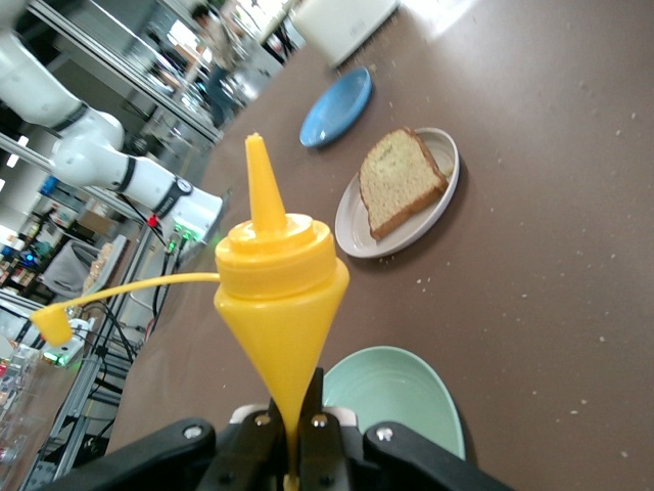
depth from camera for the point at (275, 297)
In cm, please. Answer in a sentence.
The point at (275, 297) sits 11.4 cm from the camera.
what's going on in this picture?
a black gripper holds a yellow squeeze bottle over a brown table with a slice of bread on a white plate, a blue dish and a green plate, while a white robot arm and a workshop-like room show behind.
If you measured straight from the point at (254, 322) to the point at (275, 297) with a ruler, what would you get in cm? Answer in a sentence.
The straight-line distance between the point at (254, 322) and the point at (275, 297) is 1.0 cm.
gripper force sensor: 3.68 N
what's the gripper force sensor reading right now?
it's reading 3.68 N.
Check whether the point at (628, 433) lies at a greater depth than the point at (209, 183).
No
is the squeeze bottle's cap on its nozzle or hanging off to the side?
the cap is off the nozzle and hanging out to the side on its strap.
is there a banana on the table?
no, there isn't
